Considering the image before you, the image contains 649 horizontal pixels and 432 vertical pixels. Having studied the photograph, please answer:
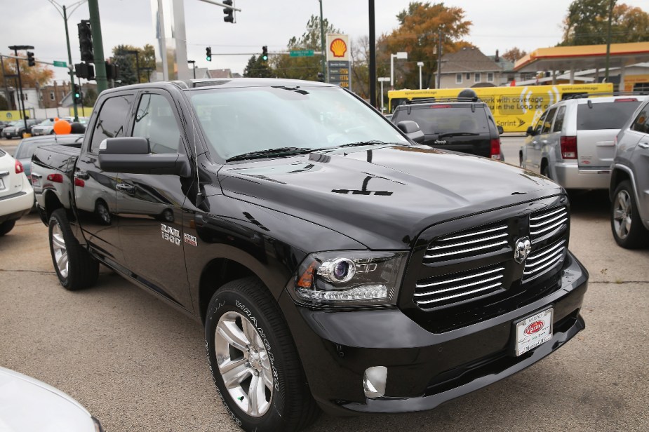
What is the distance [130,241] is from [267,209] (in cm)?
168

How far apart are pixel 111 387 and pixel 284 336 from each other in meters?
1.67

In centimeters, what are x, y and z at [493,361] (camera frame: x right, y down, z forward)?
(78, 67, 254)

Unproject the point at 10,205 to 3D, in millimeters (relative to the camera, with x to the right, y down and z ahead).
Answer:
(-4414, -143, 7762)

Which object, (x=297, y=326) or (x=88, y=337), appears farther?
(x=88, y=337)

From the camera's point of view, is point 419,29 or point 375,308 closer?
point 375,308

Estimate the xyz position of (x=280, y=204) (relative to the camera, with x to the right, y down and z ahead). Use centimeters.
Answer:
(-21, -6, 266)

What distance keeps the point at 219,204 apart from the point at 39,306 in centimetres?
316

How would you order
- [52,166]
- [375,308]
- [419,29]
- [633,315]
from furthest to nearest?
[419,29] → [52,166] → [633,315] → [375,308]

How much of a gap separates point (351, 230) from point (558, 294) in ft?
4.01

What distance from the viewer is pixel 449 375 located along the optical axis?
239 cm

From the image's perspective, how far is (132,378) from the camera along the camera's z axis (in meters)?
3.63

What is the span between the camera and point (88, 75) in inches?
579

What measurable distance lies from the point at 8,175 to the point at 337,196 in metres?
6.98

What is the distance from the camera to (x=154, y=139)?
387 cm

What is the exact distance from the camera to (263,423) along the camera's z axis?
8.86 ft

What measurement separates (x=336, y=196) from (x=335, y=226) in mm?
197

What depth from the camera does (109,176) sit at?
4160mm

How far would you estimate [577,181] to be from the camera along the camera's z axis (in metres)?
7.70

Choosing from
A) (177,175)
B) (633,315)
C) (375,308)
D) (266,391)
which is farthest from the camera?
(633,315)

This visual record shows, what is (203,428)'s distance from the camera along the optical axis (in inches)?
119

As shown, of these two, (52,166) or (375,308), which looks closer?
(375,308)

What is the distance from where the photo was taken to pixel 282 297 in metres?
2.43
